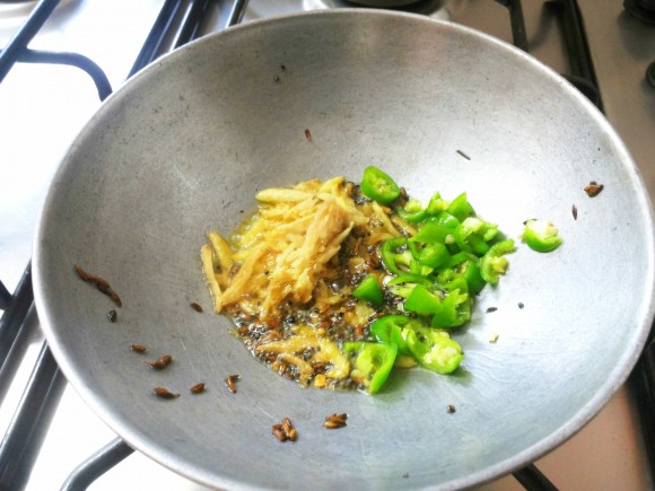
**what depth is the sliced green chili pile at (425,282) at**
Looks like 0.307 m.

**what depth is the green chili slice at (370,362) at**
Looks like 0.285 m.

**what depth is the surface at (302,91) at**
Looks like 0.338 m.

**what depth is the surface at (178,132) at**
Looks like 0.319 m.

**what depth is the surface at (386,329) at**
Looks like 0.294 m.

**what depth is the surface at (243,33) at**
Looks like 0.322 m.

